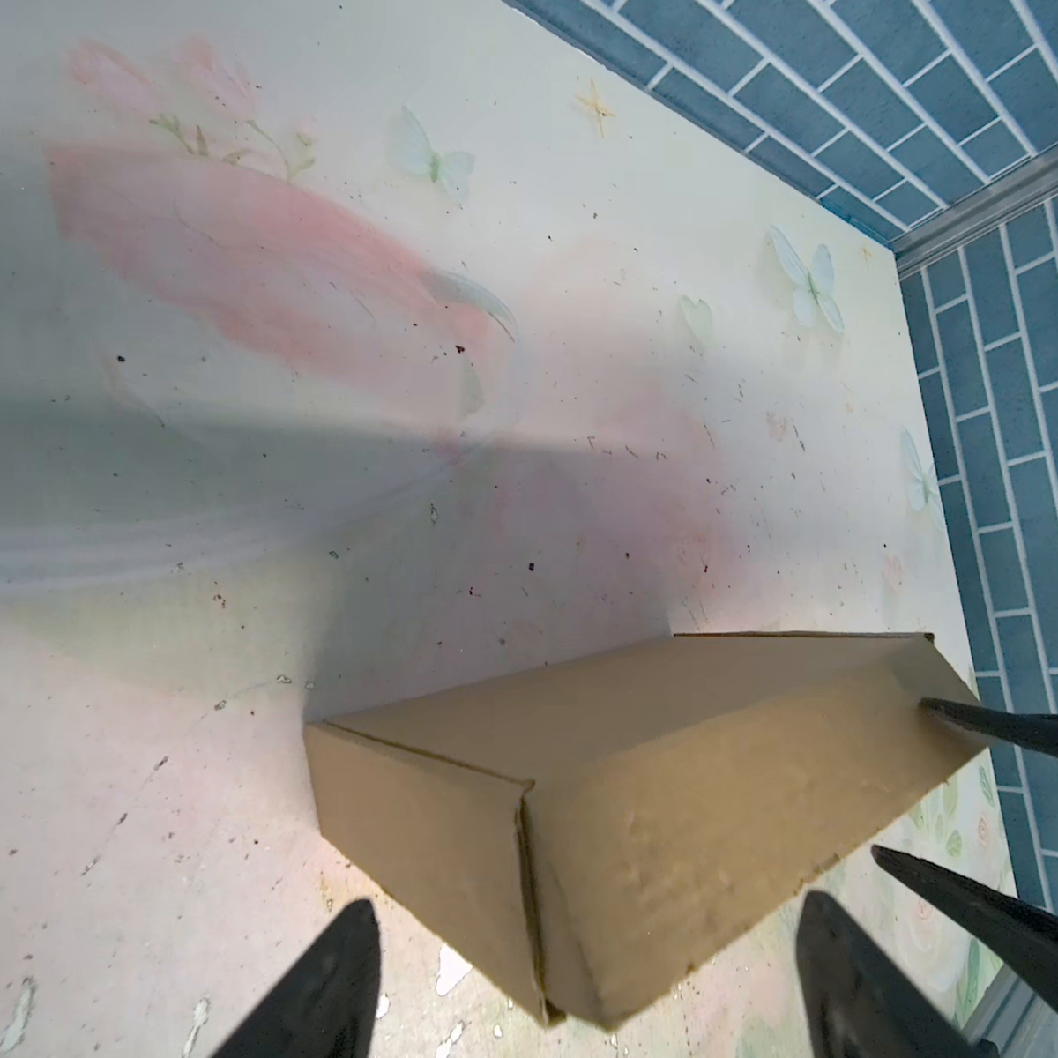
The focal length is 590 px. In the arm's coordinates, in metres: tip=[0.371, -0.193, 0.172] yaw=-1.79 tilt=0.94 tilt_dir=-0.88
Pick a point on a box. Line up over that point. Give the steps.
Box: pixel (592, 809)
Spot straight below the gripper: (492, 890)
Offset right in the picture ≈ 0.017 m
Offset up in the picture ≈ 0.013 m
Picture right, in the arm's axes = (cos(yaw), sin(yaw)) = (cos(-1.79), sin(-1.79)) = (-0.217, -0.976)
Picture up, in the arm's axes = (-sin(yaw), cos(yaw)) = (0.976, -0.217)
Move = offset right × picture right + offset up × picture up = 0.017 × (-0.217, -0.976) + 0.013 × (0.976, -0.217) = (0.009, -0.019) m
Target = tip + move = (0.371, -0.193) + (0.009, -0.019) = (0.380, -0.212) m
Distance to move = √(0.009² + (-0.019)²) = 0.021 m
Lined up already (within 0.02 m)? 0.021 ≥ 0.02, so no
